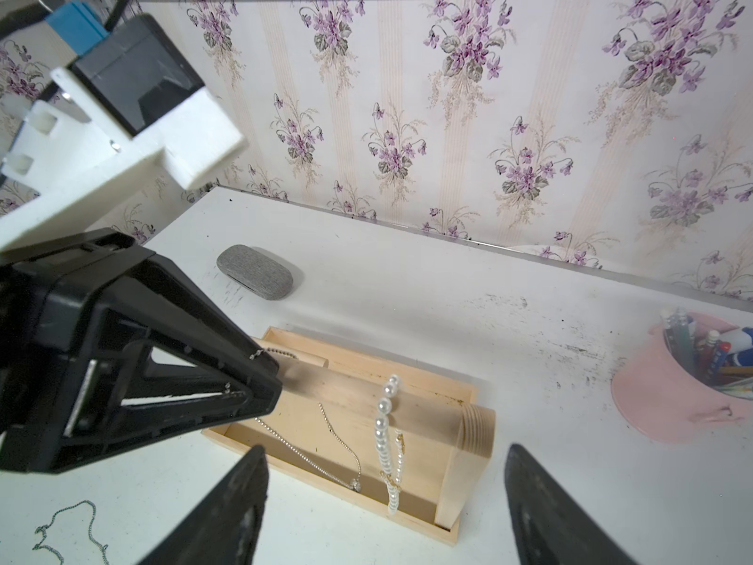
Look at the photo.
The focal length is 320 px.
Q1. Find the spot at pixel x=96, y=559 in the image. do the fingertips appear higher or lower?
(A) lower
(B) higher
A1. (B) higher

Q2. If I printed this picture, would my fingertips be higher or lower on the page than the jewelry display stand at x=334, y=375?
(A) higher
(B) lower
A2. (B) lower

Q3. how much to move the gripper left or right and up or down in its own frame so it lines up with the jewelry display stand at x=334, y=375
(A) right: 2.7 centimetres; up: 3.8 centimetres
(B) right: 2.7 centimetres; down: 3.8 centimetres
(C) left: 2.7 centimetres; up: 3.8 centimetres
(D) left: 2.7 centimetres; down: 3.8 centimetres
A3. (D) left: 2.7 centimetres; down: 3.8 centimetres

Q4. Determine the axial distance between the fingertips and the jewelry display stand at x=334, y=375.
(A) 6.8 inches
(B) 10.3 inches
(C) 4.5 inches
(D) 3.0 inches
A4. (D) 3.0 inches

